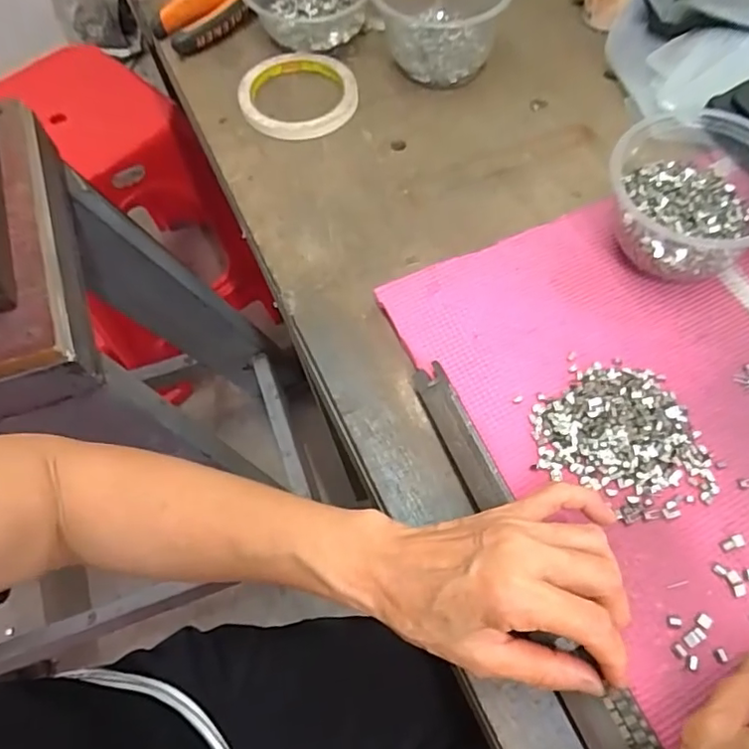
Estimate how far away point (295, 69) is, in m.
0.478
